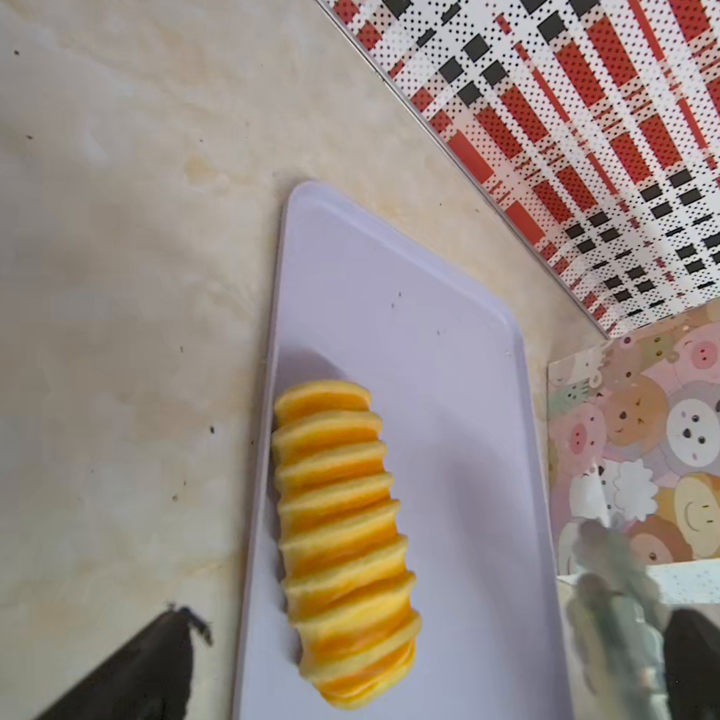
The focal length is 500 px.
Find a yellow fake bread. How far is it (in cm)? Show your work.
Pixel: (347, 584)
Edge pixels: (282, 553), (400, 534)
Span in the image = √((400 − 282)² + (553 − 534)²) = 120 px
Physical span ≈ 5.8 cm
Distance = focal length × physical span ÷ span in the image = 500 × 5.8 ÷ 120 = 24.2 cm
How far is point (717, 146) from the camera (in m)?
0.539
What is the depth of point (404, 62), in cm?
51.8
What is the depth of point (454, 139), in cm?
57.7
